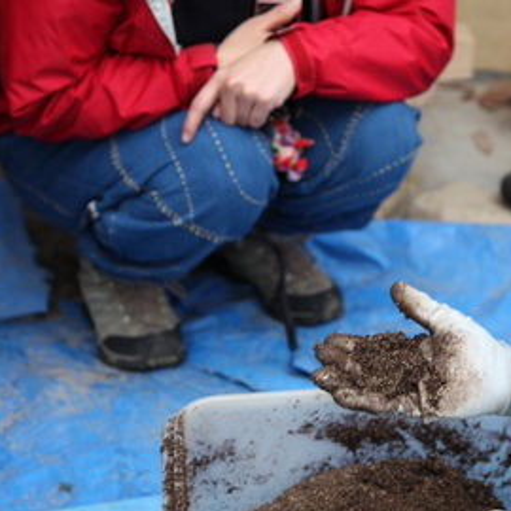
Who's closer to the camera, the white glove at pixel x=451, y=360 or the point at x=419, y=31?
the white glove at pixel x=451, y=360
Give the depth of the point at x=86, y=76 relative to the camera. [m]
roughly 1.42 meters
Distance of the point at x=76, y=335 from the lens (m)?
roughly 1.63 meters
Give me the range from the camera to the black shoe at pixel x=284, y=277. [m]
roughly 1.64 meters
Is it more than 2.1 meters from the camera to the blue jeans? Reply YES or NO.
NO
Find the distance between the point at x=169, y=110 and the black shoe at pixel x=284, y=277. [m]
roughly 0.28 meters
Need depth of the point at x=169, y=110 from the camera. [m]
roughly 1.47 meters
